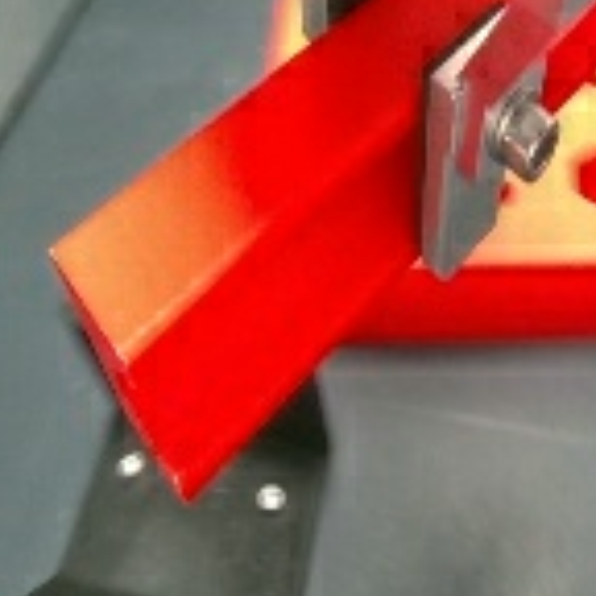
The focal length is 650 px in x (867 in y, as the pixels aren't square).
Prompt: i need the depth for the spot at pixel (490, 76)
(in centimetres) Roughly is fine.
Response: Roughly 12 centimetres from the viewpoint.

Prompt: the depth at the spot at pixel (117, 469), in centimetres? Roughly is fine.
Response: Close to 34 centimetres.

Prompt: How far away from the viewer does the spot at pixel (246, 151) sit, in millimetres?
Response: The camera is 123 millimetres from the spot at pixel (246, 151).

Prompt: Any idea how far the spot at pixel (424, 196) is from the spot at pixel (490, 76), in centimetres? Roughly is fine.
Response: 3 centimetres or so.

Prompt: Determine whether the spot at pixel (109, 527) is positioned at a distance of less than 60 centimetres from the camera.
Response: Yes

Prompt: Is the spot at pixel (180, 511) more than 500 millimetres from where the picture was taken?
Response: No

